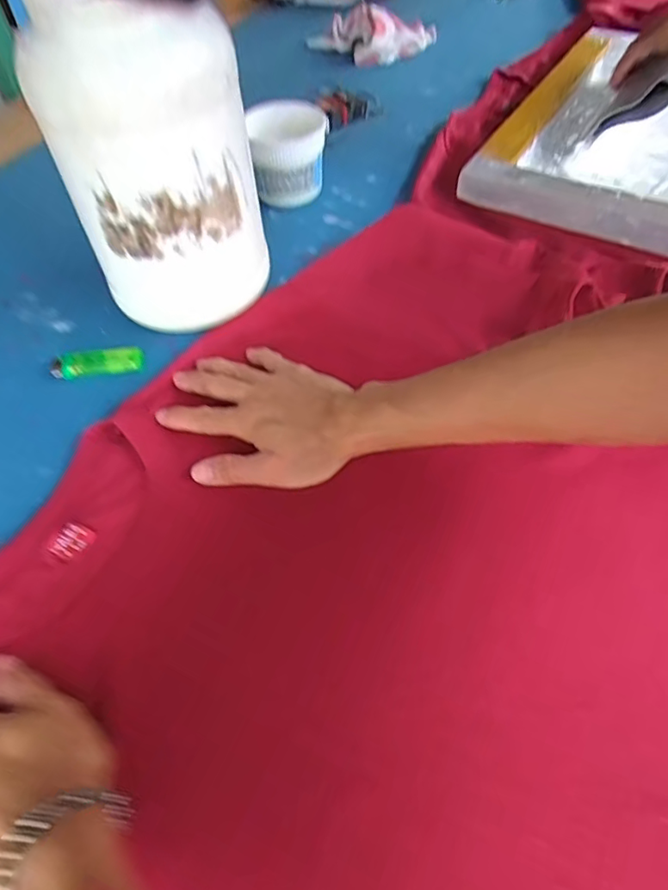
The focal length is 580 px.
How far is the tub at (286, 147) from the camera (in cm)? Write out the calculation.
Opposite edges: (289, 99), (288, 209)
Actual size ≈ 12.2 cm
Apparent size = √((289 − 288)² + (209 − 99)²) = 110 px
Distance from the camera = focal length × actual size ÷ apparent size = 580 × 12.2 ÷ 110 = 64.3 cm
